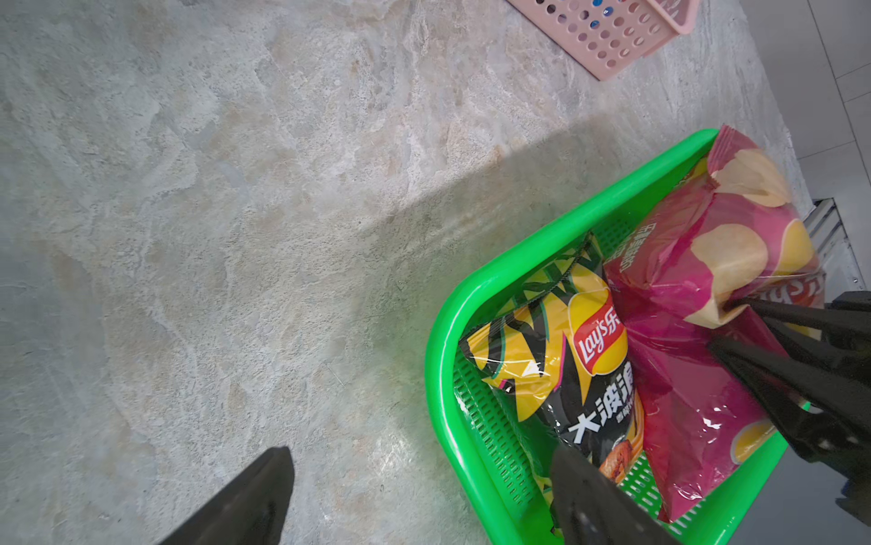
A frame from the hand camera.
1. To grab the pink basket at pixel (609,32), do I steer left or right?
right
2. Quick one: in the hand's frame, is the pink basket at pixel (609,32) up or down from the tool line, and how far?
Up: 16.1 cm.
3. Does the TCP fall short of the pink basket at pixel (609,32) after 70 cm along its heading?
No.
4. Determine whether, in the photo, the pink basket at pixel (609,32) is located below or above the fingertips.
Above.
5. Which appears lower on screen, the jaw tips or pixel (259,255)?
The jaw tips.
